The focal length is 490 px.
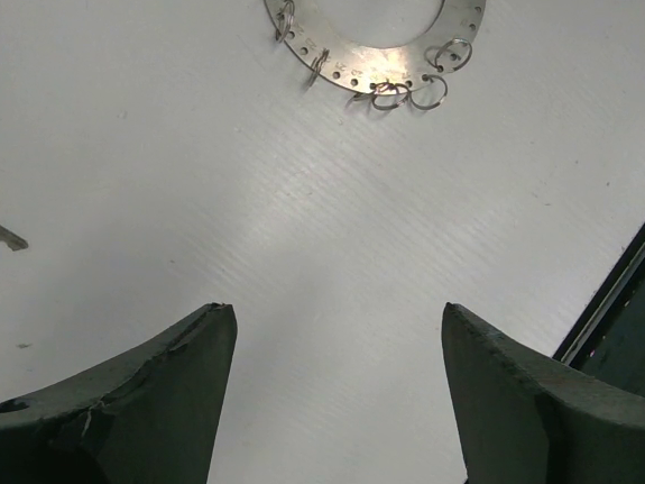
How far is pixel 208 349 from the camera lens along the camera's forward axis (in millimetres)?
123

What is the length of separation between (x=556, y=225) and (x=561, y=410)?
28.2 cm

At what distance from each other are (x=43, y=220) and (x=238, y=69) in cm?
13.4

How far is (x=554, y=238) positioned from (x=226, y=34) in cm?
24.3

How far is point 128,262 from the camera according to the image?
0.272 metres

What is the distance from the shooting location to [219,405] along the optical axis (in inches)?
5.32

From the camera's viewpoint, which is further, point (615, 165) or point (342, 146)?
point (615, 165)

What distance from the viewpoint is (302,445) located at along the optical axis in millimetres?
296

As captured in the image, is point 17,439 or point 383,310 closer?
point 17,439

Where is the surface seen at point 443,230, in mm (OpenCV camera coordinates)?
(77, -7, 306)

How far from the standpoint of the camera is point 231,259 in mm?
283

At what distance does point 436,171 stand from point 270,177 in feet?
0.338

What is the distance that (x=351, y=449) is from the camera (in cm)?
30.2

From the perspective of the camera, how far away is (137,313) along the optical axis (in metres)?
0.275

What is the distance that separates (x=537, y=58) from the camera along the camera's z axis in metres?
0.312

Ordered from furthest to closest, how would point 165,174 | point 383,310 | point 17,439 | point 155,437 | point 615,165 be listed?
point 615,165 → point 383,310 → point 165,174 → point 155,437 → point 17,439

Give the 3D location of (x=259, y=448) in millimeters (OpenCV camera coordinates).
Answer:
(-38, 124, 291)

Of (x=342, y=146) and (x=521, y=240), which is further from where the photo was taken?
(x=521, y=240)

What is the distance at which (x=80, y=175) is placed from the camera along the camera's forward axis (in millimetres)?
266

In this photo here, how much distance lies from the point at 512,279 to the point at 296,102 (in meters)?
0.178

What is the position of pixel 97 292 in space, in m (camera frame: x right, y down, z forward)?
(-0.123, 0.028, 0.270)

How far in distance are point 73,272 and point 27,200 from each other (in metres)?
0.044

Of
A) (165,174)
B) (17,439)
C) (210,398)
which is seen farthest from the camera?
(165,174)
